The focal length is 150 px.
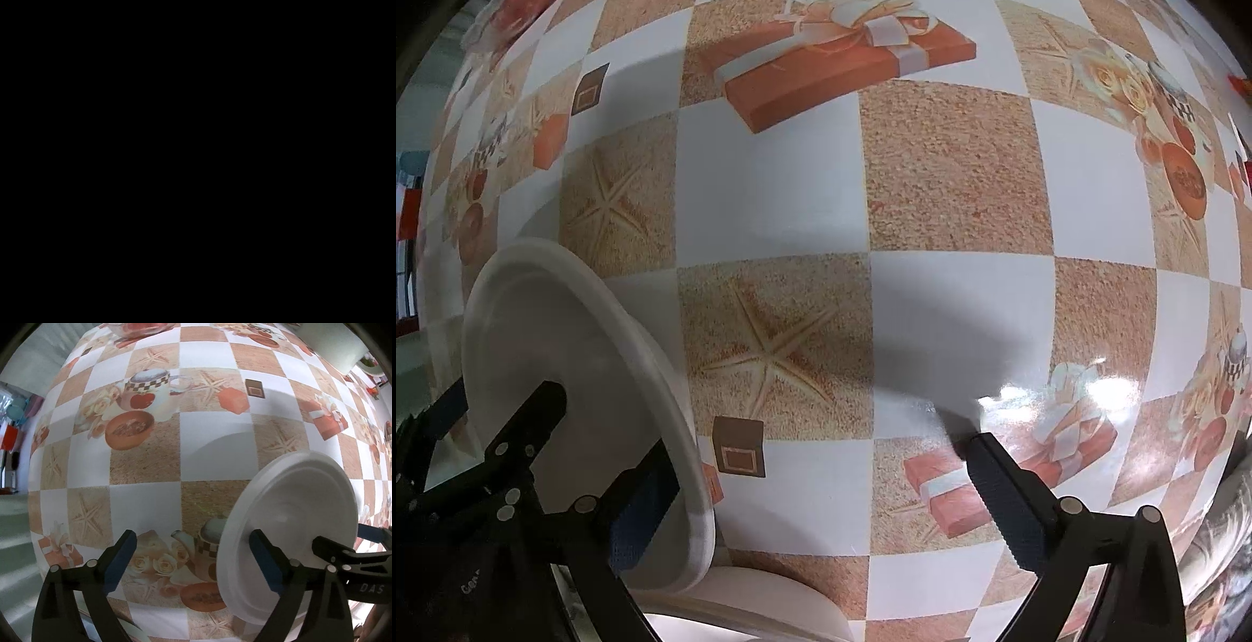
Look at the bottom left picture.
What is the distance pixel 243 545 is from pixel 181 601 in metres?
0.083

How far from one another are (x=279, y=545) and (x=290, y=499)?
43 mm

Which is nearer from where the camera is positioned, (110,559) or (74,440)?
(110,559)

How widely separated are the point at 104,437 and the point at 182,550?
0.422 ft

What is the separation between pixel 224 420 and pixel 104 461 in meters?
0.116

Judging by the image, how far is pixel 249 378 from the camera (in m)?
0.121

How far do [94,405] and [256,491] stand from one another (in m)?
0.188

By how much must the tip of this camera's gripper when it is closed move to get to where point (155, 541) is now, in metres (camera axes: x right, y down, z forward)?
(-0.031, 0.008, -0.011)

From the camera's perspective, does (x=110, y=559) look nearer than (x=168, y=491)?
Yes

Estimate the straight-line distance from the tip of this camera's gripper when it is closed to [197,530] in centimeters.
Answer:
1.3

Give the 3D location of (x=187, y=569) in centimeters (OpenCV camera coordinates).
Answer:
(-0.4, 6.9, 11.8)

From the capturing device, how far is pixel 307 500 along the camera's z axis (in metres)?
0.110

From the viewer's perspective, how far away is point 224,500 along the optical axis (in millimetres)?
119

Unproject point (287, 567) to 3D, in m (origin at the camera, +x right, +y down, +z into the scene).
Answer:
(0.050, 0.041, 0.060)

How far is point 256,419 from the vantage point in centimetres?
12.0

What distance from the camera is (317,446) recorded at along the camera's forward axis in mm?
116

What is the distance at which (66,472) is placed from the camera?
126 millimetres

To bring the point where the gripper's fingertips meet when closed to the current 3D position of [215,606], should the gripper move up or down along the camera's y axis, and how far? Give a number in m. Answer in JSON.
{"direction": "down", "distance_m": 0.080}

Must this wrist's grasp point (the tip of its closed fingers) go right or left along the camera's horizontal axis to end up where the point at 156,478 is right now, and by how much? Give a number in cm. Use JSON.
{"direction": "left", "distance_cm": 2.9}

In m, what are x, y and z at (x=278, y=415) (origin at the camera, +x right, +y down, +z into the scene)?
(0.085, -0.074, 0.119)

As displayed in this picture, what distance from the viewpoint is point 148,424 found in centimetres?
12.3

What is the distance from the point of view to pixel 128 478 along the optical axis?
122 millimetres

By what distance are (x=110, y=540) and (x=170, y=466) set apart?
0.089 meters

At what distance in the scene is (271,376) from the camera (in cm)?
12.0
